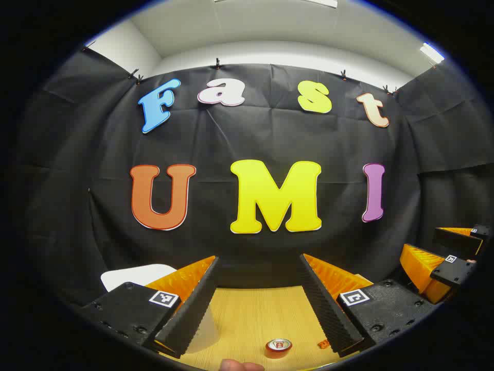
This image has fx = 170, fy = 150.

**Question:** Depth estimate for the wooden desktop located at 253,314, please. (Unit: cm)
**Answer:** 41.1 centimetres

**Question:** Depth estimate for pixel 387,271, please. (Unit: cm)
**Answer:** 51.6 centimetres

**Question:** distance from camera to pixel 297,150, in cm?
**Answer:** 61.2 centimetres

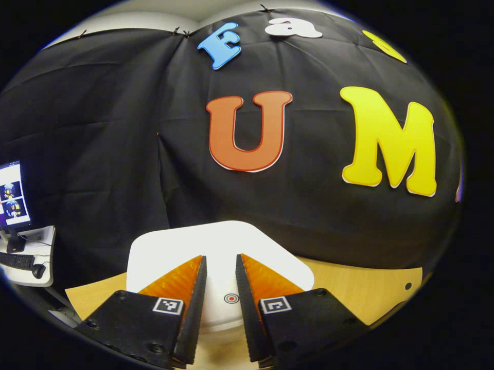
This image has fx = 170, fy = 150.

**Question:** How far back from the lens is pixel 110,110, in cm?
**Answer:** 45.1 centimetres

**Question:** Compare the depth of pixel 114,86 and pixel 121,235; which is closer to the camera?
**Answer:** pixel 114,86

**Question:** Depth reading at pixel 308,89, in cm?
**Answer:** 37.6 centimetres

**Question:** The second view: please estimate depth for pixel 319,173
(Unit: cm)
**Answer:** 41.6 centimetres

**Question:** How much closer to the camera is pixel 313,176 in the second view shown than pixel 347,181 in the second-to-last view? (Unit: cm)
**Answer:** 15.2 centimetres

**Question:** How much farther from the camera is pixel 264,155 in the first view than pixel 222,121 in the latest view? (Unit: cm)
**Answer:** 8.5 centimetres

